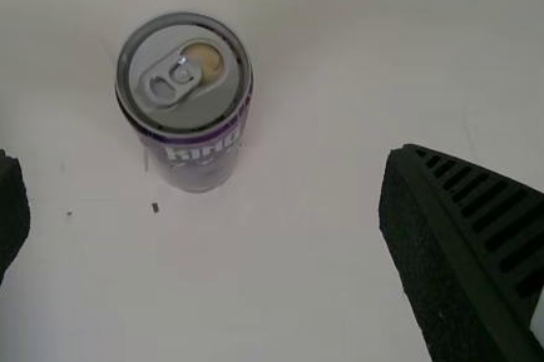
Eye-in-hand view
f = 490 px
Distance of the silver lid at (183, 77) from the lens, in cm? Depth: 19.4 centimetres.
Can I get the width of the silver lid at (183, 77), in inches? Roughly 1.7 inches.
